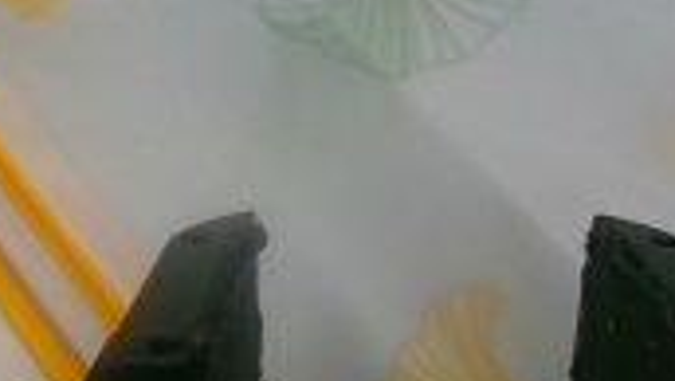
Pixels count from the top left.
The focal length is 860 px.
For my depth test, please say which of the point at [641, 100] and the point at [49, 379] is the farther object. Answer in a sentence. Comparing the point at [641, 100] with the point at [49, 379], the object at greater depth is the point at [641, 100].
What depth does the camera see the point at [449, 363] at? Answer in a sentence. In this image, the depth of the point at [449, 363] is roughly 5.5 inches.
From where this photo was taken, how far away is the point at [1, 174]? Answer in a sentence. The camera is separated from the point at [1, 174] by 6.2 inches.
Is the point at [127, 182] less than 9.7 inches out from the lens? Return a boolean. True
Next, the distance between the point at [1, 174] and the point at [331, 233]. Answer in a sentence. The distance from the point at [1, 174] to the point at [331, 233] is 2.4 inches.
